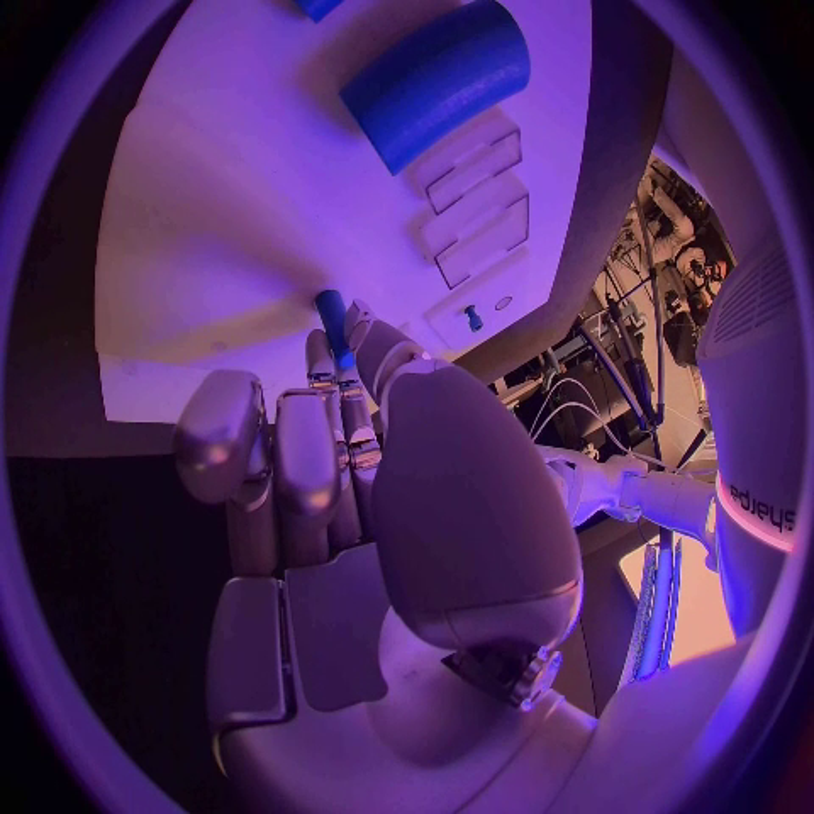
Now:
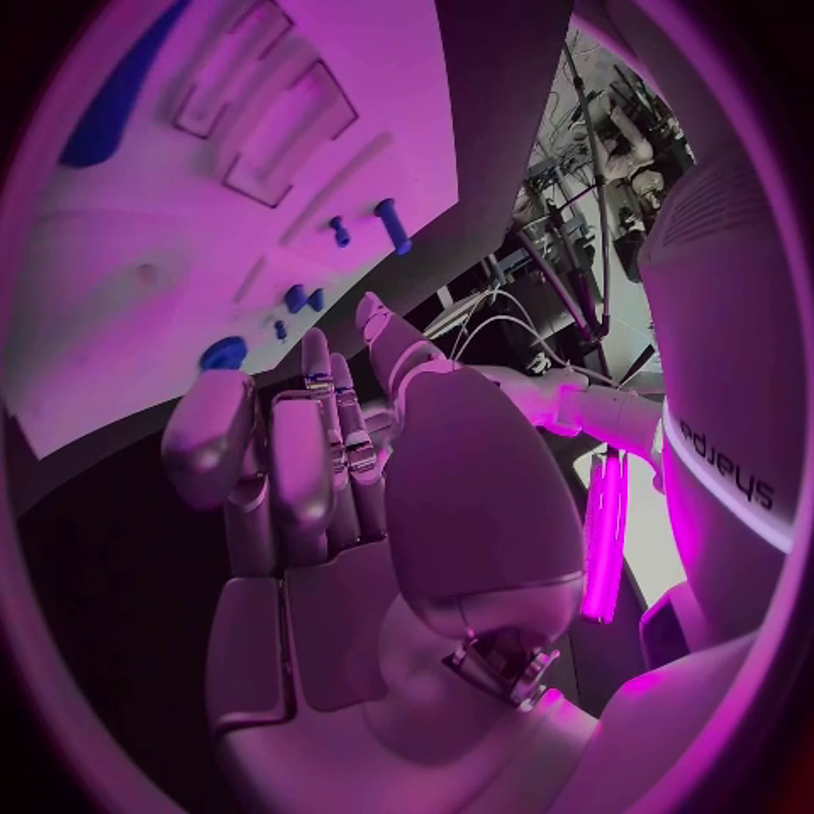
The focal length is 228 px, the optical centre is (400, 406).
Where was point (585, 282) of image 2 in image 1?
[642, 372]
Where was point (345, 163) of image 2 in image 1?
[491, 263]
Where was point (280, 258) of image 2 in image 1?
[415, 329]
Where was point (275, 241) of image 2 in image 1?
[419, 313]
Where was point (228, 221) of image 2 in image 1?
[397, 283]
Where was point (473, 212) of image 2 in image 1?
[553, 309]
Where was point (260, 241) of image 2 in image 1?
[409, 310]
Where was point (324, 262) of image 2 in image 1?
[443, 340]
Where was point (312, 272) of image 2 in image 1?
[431, 347]
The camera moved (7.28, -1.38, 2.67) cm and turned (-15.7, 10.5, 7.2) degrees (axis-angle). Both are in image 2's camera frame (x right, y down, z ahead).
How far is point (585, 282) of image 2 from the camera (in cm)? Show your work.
Same point in image 1: (642, 372)
Lens distortion: too large to triangulate
Depth by eye ≈ 50.9 cm
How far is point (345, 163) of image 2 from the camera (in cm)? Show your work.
Same point in image 1: (491, 263)
Lens distortion: too large to triangulate
Depth by eye ≈ 12.4 cm
